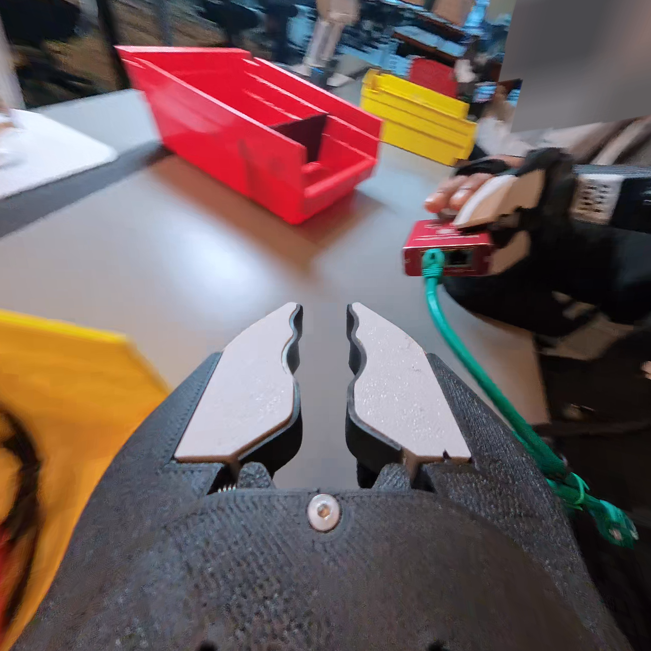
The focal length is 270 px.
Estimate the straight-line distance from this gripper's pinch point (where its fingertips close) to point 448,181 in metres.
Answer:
0.184

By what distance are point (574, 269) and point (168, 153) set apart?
1.957 feet

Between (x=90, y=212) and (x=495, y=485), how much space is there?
1.365 ft

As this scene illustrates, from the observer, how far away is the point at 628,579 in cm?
19.1

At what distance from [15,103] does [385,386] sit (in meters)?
0.555

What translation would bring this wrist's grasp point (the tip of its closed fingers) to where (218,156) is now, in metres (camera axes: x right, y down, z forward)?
(-0.143, -0.216, 0.221)

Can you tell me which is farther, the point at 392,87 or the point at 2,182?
the point at 392,87

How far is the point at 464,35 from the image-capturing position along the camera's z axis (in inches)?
84.56

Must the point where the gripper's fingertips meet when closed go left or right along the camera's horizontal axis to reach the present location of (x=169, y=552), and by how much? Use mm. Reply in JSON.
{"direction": "left", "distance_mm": 25}

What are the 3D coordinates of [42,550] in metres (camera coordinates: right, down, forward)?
(-0.154, 0.122, 0.149)

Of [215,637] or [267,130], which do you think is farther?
[267,130]

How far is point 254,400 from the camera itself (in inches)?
3.01

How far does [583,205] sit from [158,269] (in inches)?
16.09

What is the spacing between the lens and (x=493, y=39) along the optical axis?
7.236 feet

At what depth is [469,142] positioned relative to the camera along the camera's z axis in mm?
674

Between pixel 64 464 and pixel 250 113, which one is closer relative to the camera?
pixel 64 464

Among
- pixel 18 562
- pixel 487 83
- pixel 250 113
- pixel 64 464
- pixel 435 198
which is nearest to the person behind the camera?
pixel 18 562

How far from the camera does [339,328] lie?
290 mm

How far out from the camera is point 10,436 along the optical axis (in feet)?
0.473

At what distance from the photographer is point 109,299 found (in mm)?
247

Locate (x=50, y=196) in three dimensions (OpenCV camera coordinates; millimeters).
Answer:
(-304, -142, 302)

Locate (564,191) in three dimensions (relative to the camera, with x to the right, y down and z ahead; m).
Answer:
(0.207, -0.117, 0.237)

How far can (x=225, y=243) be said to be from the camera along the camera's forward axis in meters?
0.326

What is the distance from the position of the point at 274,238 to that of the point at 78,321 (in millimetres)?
217

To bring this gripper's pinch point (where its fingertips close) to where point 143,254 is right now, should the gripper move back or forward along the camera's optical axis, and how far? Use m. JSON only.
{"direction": "forward", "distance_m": 0.143}

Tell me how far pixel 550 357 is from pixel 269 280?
1.176ft

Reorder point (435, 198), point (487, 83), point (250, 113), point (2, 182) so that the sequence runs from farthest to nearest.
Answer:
point (487, 83)
point (250, 113)
point (2, 182)
point (435, 198)
